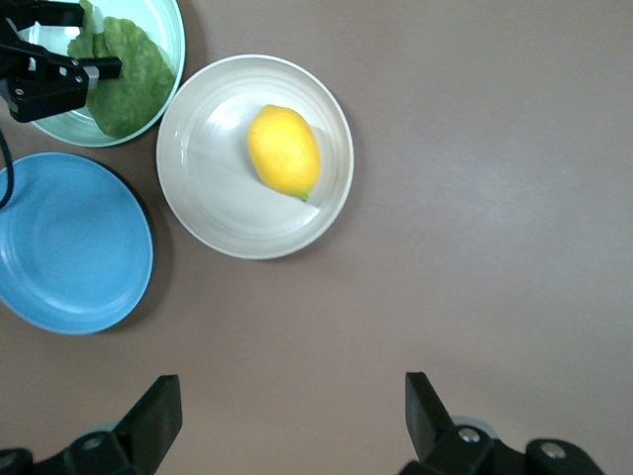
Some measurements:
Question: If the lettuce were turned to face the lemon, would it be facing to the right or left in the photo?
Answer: right

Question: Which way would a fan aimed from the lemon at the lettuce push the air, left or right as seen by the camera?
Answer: left

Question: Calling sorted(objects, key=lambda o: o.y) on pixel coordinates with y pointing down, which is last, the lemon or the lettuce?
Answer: the lemon

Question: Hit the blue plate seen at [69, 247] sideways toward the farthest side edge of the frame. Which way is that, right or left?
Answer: right

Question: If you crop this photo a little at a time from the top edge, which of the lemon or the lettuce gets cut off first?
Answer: the lettuce

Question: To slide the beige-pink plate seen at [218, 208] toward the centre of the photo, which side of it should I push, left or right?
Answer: left

